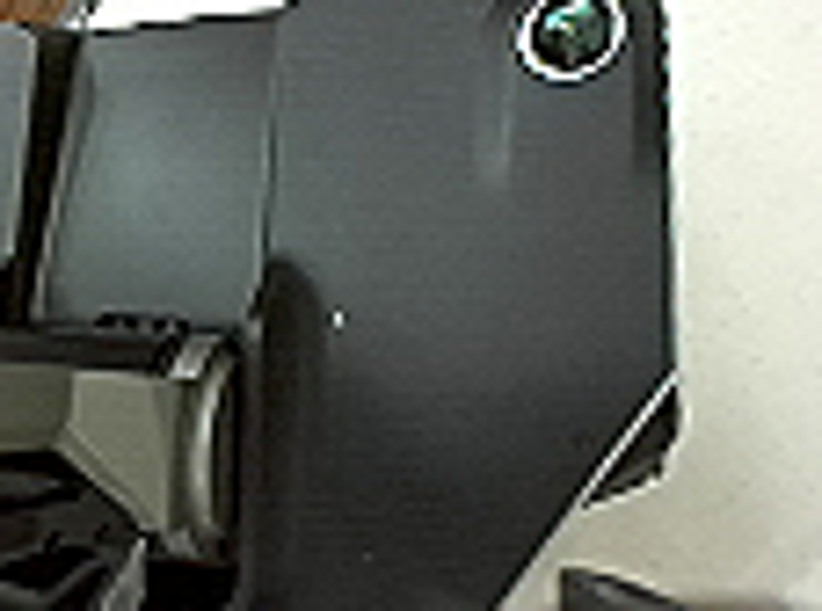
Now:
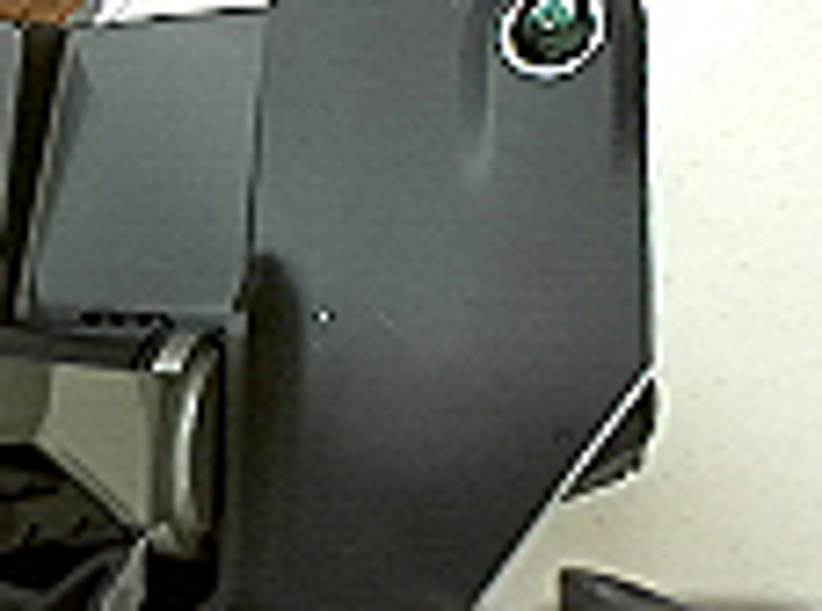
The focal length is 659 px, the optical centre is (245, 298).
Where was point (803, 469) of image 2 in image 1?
out of view
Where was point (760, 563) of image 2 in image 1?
out of view
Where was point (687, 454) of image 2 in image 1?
[720, 301]
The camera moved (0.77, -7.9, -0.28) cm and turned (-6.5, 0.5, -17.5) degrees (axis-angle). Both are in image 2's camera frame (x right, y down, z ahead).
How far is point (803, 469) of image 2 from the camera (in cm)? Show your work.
Match in image 1: out of view, so can't triangulate
Depth by eye ≈ 57.6 cm
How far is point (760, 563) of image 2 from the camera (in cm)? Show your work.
Match in image 1: out of view, so can't triangulate
Depth by eye ≈ 58.0 cm
